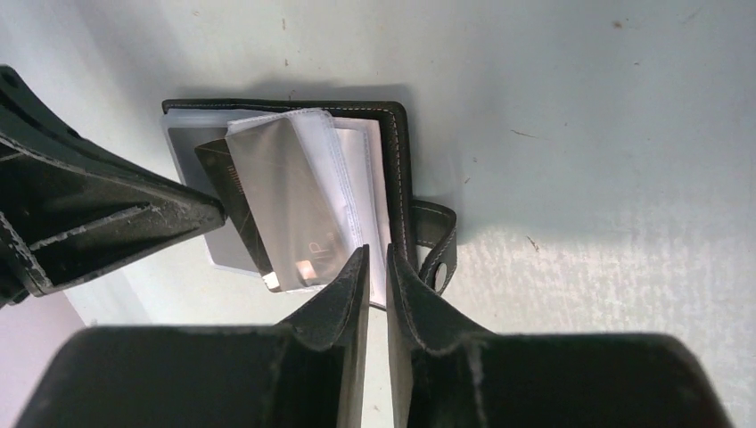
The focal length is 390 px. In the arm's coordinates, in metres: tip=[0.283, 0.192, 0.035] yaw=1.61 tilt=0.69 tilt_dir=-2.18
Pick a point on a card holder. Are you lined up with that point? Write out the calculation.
Card holder: at (421, 220)
Going straight down, the gripper lands at: (399, 238)
Offset right in the picture: about 0.006 m
Offset up in the picture: about 0.008 m
Picture right, in the arm's axes = (cos(yaw), sin(yaw)) = (cos(1.61), sin(1.61)) = (-0.039, 0.999)
Picture up, in the arm's axes = (-sin(yaw), cos(yaw)) = (-0.999, -0.039)
Move = offset right * picture right + offset up * picture up = 0.006 * (-0.039, 0.999) + 0.008 * (-0.999, -0.039) = (-0.008, 0.006) m
Target = tip + move = (0.283, 0.192) + (-0.008, 0.006) = (0.275, 0.198) m
Distance to move = sqrt((-0.008)^2 + 0.006^2) = 0.010 m
Lined up (within 0.02 m)? 0.010 < 0.02, so yes
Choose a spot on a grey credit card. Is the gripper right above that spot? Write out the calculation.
Grey credit card: at (290, 209)
Going straight down, the gripper lands at: (399, 238)
Offset right in the picture: about -0.054 m
Offset up in the picture: about 0.002 m
Picture right, in the arm's axes = (cos(yaw), sin(yaw)) = (cos(1.61), sin(1.61)) = (-0.039, 0.999)
Picture up, in the arm's axes = (-sin(yaw), cos(yaw)) = (-0.999, -0.039)
Move = offset right * picture right + offset up * picture up = -0.054 * (-0.039, 0.999) + 0.002 * (-0.999, -0.039) = (0.000, -0.054) m
Target = tip + move = (0.283, 0.192) + (0.000, -0.054) = (0.283, 0.138) m
Distance to move = sqrt(0.000^2 + (-0.054)^2) = 0.054 m
Lined up (within 0.02 m)? 0.054 >= 0.02, so no
